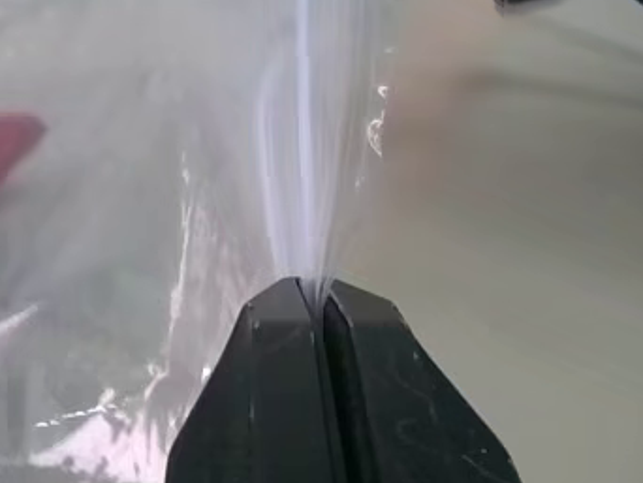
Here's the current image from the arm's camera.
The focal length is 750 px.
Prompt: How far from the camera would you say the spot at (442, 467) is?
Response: ~6.3 cm

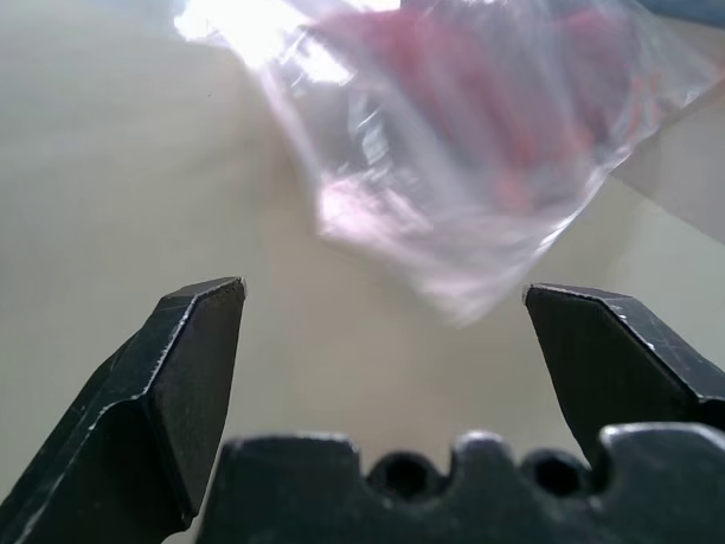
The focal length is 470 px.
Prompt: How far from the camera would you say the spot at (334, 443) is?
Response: ~5.6 cm

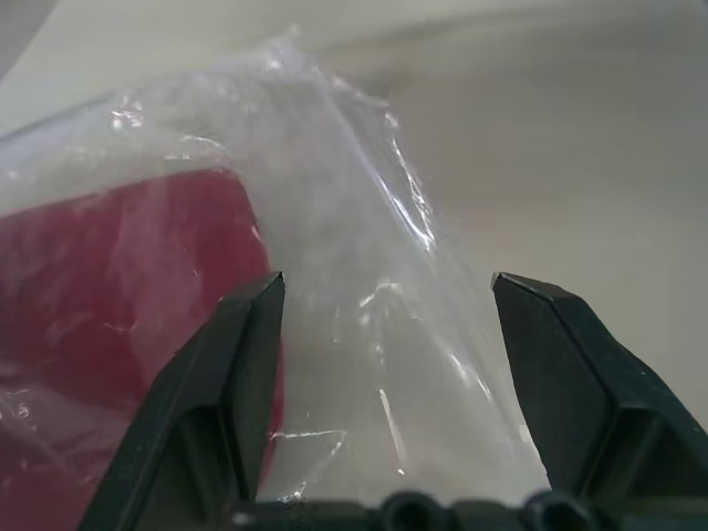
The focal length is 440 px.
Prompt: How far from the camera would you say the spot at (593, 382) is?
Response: ~6.3 cm

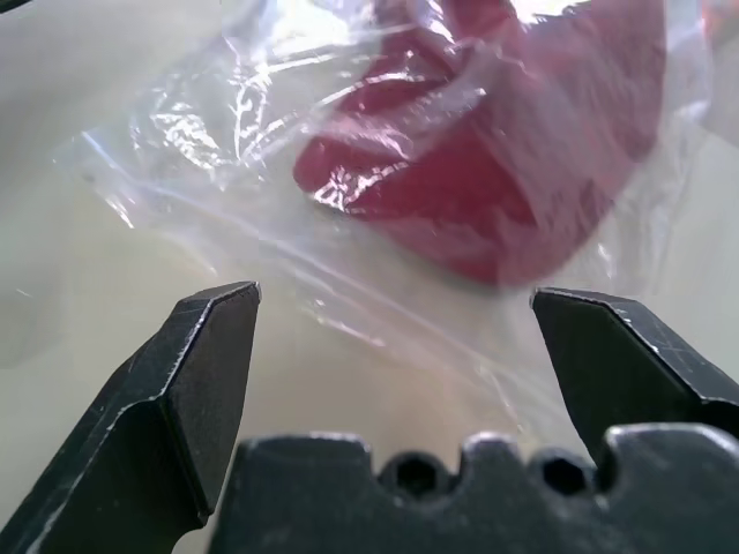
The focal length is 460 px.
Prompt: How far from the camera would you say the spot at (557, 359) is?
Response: ~9.1 cm

